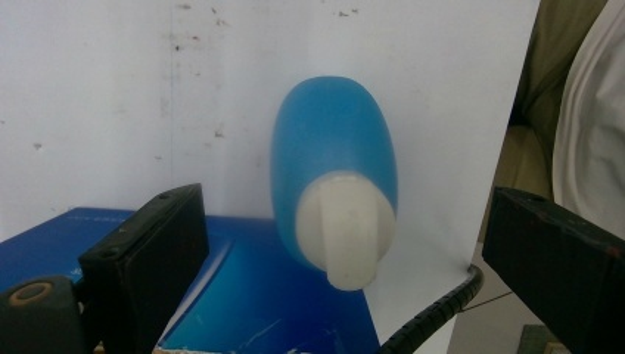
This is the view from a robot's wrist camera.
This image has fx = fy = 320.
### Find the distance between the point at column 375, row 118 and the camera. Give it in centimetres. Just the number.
27.8

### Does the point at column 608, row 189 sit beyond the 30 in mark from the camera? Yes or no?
No

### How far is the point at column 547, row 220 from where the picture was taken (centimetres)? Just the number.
7.4

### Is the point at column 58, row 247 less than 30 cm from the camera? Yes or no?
Yes

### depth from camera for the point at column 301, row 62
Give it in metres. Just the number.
0.269

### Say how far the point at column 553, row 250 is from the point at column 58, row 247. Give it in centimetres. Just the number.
28.0

